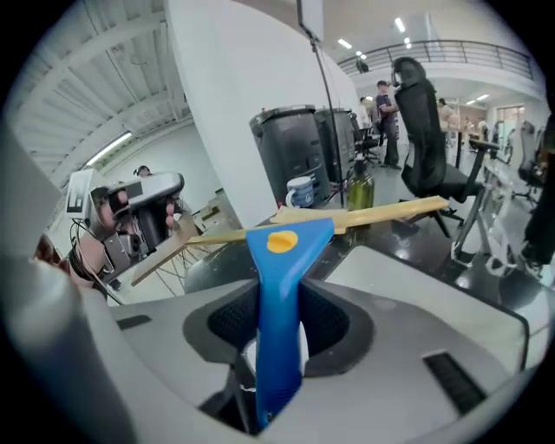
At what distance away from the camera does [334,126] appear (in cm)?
68.7

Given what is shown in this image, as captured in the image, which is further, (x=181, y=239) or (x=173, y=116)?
(x=173, y=116)

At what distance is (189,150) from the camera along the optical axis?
307.9cm

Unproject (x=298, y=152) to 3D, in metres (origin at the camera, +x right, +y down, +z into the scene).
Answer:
(0.162, -0.548, 1.018)

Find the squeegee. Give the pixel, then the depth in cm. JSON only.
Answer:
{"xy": [279, 261], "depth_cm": 10.4}

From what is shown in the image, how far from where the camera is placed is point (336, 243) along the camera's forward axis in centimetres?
28.1

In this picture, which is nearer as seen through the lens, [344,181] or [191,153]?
[344,181]

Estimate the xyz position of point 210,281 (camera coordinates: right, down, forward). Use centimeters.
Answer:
(-16.6, 15.3, 27.8)

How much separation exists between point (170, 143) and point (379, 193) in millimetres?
4821

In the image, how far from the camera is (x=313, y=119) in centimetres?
98.9

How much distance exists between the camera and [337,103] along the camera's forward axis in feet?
6.73

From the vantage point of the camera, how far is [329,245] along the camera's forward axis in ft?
0.92

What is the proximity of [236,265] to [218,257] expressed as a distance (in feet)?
0.28

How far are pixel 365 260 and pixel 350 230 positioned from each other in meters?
0.09

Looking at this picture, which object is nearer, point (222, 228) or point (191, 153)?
point (222, 228)

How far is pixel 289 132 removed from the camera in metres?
0.92

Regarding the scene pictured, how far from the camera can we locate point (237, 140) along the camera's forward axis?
2.075 feet

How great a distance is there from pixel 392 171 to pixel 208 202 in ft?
15.37
